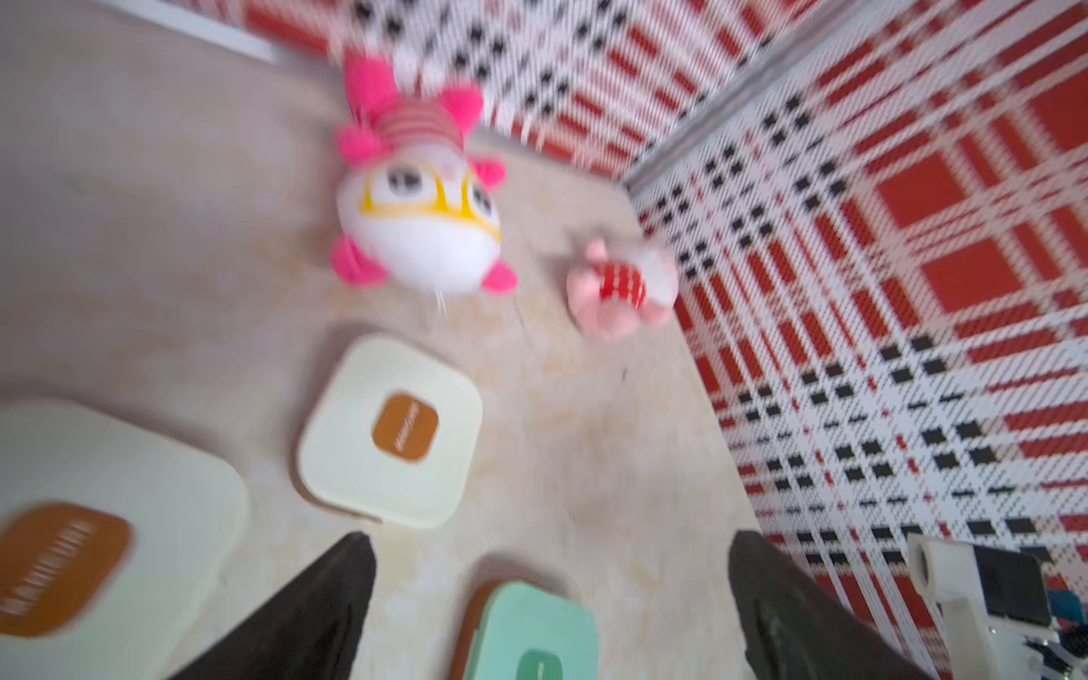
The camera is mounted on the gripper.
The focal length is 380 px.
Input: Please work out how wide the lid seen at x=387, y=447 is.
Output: 4 inches.
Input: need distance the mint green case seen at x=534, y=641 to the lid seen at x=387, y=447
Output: 6 inches.
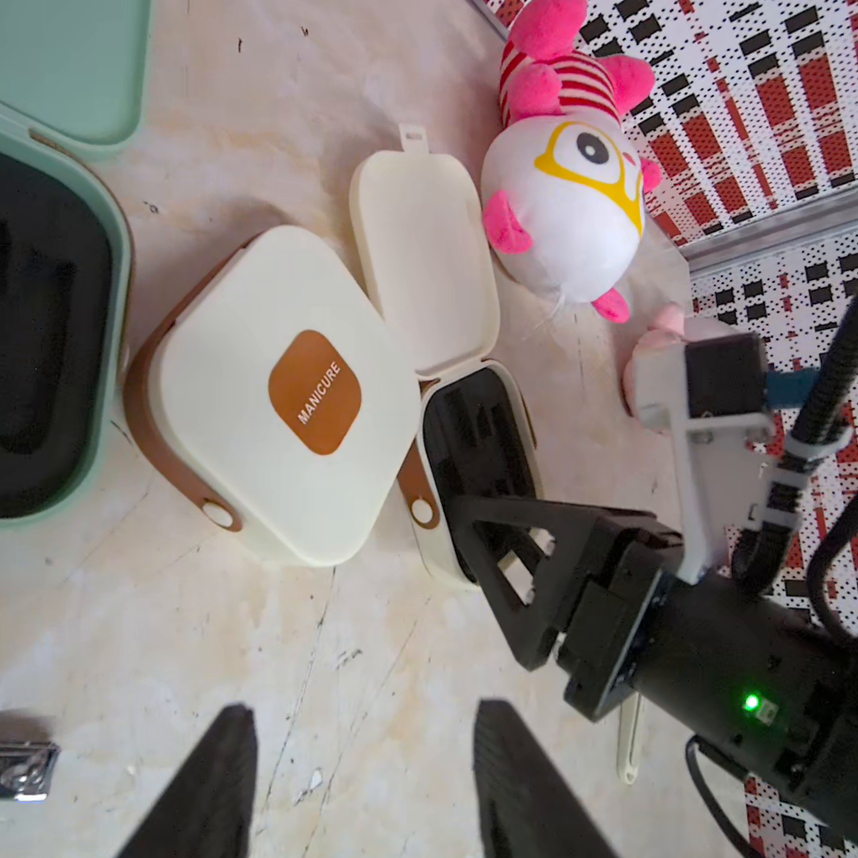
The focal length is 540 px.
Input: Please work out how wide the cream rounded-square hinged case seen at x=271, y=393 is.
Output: 4 inches.
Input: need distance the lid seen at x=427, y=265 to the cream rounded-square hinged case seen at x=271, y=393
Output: 6 inches.
